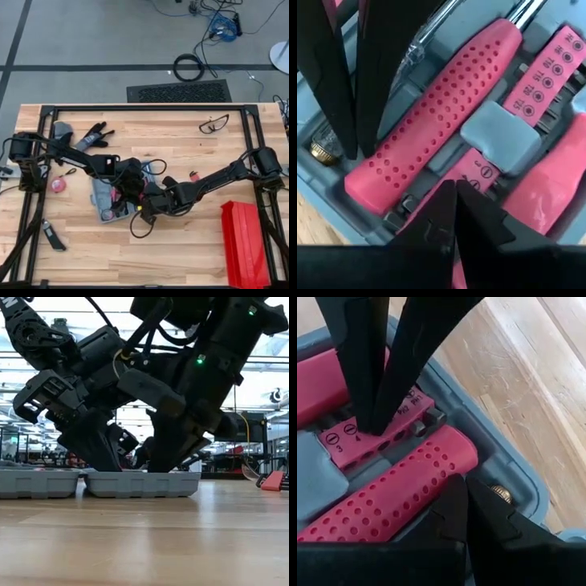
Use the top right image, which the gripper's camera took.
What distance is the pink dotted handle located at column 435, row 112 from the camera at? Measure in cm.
10.7
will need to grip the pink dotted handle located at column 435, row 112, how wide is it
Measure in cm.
2.0
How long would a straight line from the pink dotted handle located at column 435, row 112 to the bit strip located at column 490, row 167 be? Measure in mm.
31
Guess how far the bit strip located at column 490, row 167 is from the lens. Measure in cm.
10.5
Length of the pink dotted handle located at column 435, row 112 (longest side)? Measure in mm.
99
